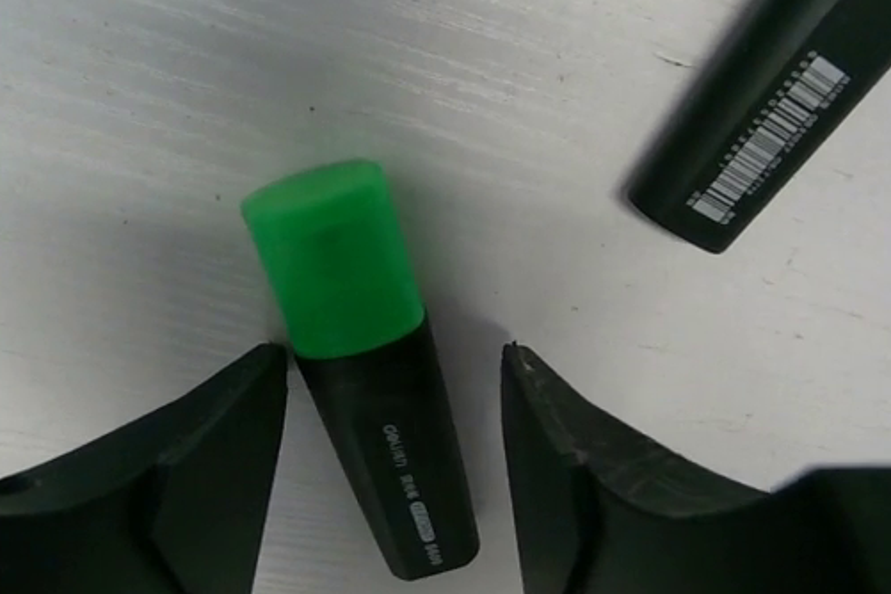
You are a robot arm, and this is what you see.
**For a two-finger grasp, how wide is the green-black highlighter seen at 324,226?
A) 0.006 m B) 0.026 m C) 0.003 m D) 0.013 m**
B

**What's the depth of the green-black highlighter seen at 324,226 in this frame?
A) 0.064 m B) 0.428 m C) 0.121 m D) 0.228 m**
C

